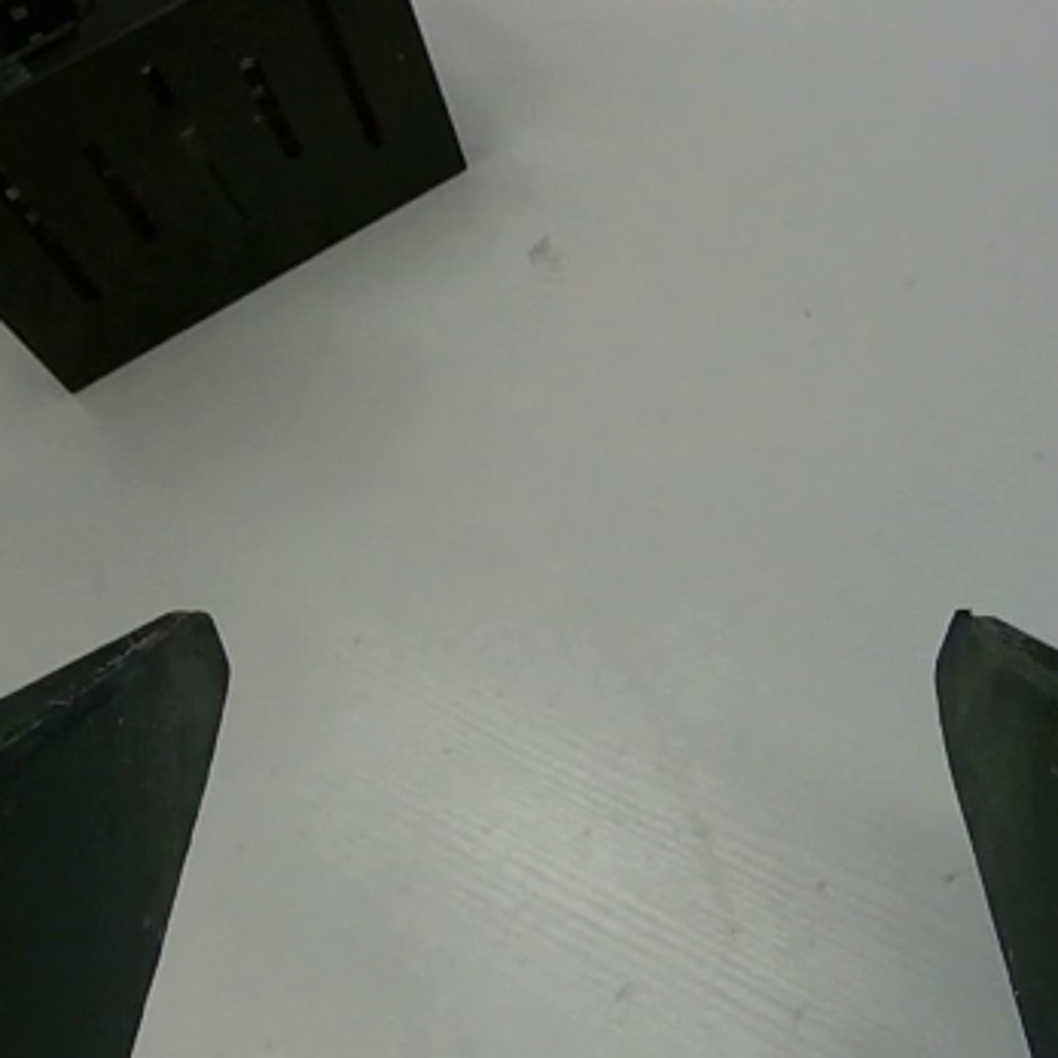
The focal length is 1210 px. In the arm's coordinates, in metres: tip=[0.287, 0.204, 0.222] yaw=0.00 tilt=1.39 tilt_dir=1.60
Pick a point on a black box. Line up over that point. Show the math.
Black box: pixel (199, 102)
Spot straight below the gripper: (709, 944)
Offset right in the image: about -0.156 m
Offset up in the image: about 0.264 m
Image right, in the arm's axes = (cos(yaw), sin(yaw)) = (cos(0.00), sin(0.00)) = (1.000, 0.000)
Image up, in the arm's axes = (-sin(yaw), cos(yaw)) = (0.000, 1.000)
Move = offset right * image right + offset up * image up = -0.156 * (1.000, 0.000) + 0.264 * (0.000, 1.000) = (-0.156, 0.264) m
Goal = tip + move = (0.287, 0.204) + (-0.156, 0.264) = (0.131, 0.468) m
Length of the move = sqrt((-0.156)^2 + 0.264^2) = 0.307 m
Lined up before moving (within 0.02 m)? 0.307 >= 0.02, so no
